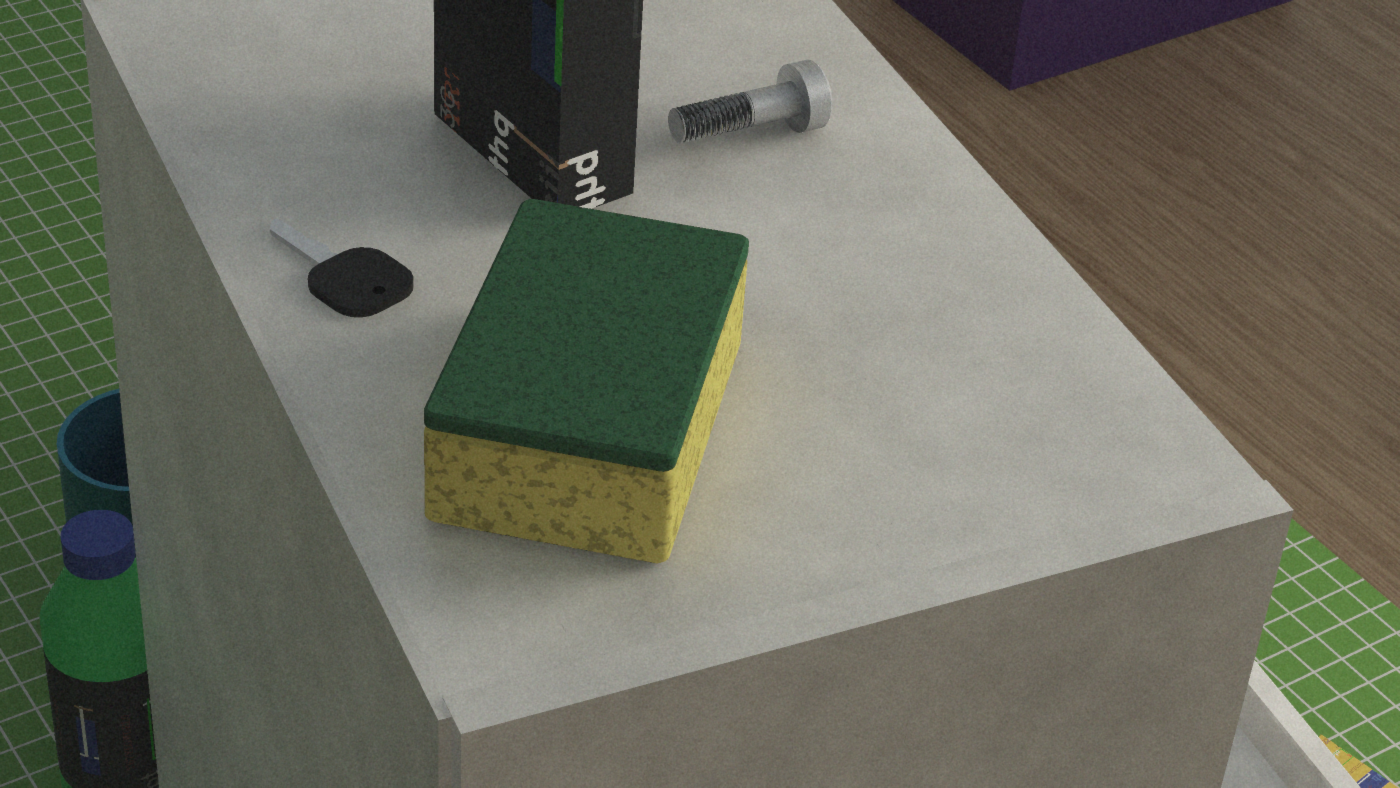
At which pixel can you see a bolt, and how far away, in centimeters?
(760, 106), 85.9 centimeters

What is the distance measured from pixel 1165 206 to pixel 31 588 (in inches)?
72.52

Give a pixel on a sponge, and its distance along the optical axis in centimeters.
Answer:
(586, 381), 70.4 centimeters

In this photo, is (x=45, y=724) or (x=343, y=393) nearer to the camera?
(x=343, y=393)

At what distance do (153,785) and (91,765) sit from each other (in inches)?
1.22

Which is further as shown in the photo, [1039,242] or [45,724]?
[45,724]

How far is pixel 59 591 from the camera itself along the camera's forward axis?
1130mm

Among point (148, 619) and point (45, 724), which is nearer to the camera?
point (148, 619)

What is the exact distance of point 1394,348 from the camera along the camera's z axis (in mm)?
2739

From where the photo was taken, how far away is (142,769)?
1.175 metres

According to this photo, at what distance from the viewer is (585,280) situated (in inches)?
29.11

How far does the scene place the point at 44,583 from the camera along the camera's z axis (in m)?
1.309

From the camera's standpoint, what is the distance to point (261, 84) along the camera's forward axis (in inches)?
34.63

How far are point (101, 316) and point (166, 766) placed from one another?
417 millimetres

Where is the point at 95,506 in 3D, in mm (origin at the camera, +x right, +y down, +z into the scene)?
(-276, 51, 1216)

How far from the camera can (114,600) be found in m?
1.124

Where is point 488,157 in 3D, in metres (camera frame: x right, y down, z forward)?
(-0.067, -0.075, 0.850)

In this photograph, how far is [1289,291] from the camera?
280.7 centimetres

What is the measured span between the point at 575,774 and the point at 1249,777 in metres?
0.499
